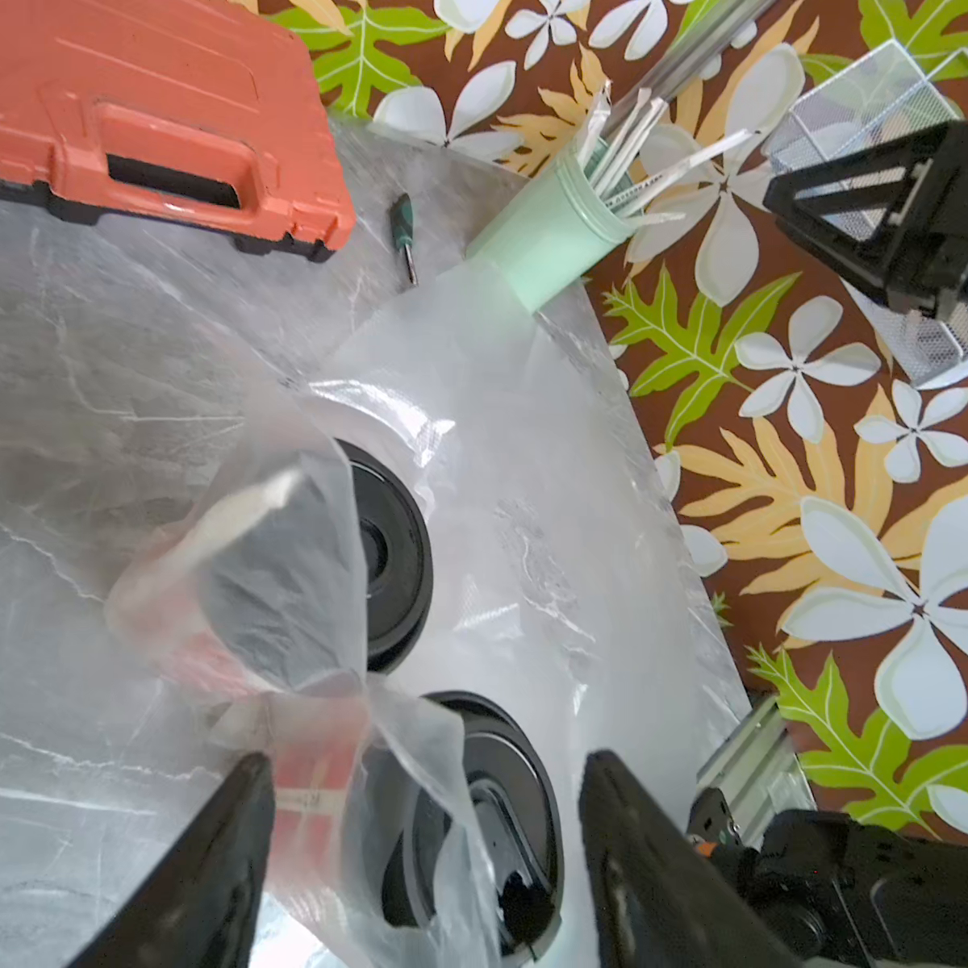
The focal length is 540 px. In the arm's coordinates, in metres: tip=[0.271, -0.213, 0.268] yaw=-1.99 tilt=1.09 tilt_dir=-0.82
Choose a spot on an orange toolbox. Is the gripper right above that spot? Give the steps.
Orange toolbox: pixel (85, 109)
Where the gripper would land: (126, 785)
Error right in the picture: about -0.114 m
Error up in the picture: about 0.332 m
Picture right, in the arm's axes = (cos(yaw), sin(yaw)) = (cos(-1.99), sin(-1.99)) = (-0.407, -0.913)
Picture up, in the arm's axes = (-sin(yaw), cos(yaw)) = (0.913, -0.407)
Move = error right * picture right + error up * picture up = -0.114 * (-0.407, -0.913) + 0.332 * (0.913, -0.407) = (0.350, -0.031) m
Target = tip + move = (0.271, -0.213) + (0.350, -0.031) = (0.621, -0.244) m
Length of the move = sqrt(0.350^2 + (-0.031)^2) = 0.351 m
Lined up (within 0.02 m)? 0.351 >= 0.02, so no
